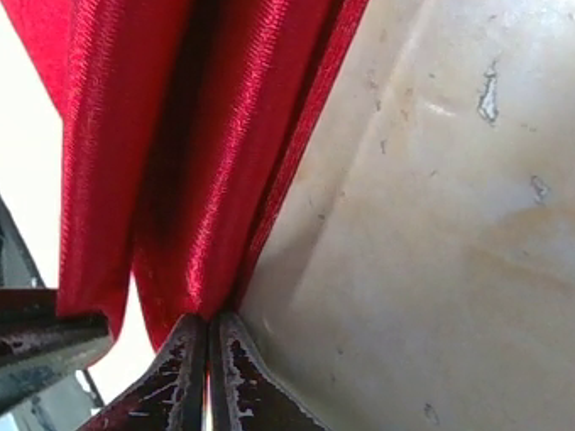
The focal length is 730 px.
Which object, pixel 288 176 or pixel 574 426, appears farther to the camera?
pixel 288 176

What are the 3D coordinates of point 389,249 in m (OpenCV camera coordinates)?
(0.014, 0.005, 0.105)

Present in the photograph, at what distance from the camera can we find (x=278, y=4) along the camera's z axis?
96 millimetres

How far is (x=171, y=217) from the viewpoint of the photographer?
0.133 m

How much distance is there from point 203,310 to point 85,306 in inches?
0.88

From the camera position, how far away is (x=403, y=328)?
0.107m

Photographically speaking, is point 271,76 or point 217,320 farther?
point 217,320

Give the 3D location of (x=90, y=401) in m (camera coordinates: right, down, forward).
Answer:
(-0.069, 0.065, 0.249)

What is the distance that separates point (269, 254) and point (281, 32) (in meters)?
0.045

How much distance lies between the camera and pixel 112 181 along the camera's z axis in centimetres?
11.9

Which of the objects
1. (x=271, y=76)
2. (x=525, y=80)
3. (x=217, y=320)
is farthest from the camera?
(x=217, y=320)

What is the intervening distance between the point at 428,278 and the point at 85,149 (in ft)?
0.182

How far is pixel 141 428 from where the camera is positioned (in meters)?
0.085

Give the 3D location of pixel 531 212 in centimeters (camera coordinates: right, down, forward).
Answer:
(2.7, 0.0, 8.4)

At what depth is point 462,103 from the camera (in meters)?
0.088

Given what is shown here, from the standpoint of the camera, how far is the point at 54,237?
24.6 centimetres

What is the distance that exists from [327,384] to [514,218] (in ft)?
0.173

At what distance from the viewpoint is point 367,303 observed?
11.2 centimetres

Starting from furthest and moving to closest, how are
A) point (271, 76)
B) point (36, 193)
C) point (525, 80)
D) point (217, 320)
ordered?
1. point (36, 193)
2. point (217, 320)
3. point (271, 76)
4. point (525, 80)

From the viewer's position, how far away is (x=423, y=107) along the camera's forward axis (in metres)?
0.093

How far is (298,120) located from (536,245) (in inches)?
1.63

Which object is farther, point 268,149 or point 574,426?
point 268,149
